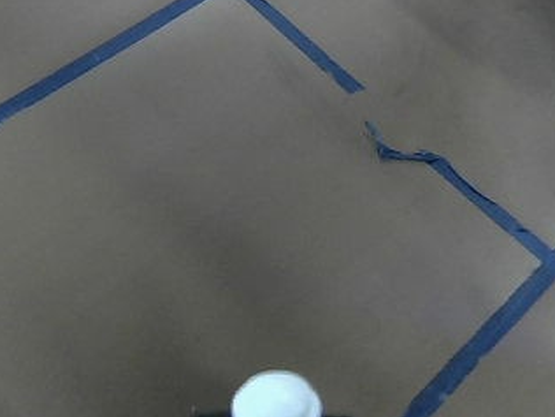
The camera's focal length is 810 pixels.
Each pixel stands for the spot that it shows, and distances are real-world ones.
- distance between point column 267, row 27 and point column 171, row 106: 8.0 centimetres.
- straight-line distance point column 302, row 368 to point column 116, row 6: 22.1 centimetres.
- 3D dist point column 383, row 270 to point column 441, row 409: 6.8 centimetres.
- point column 302, row 368 z-depth: 36.4 centimetres.
- point column 383, row 270 range from camera: 39.5 centimetres.
- closer: point column 441, row 409 or point column 267, row 27: Point column 441, row 409.
